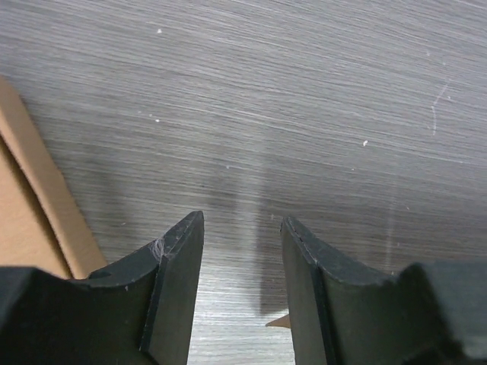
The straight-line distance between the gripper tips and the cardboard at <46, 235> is 103 millimetres.
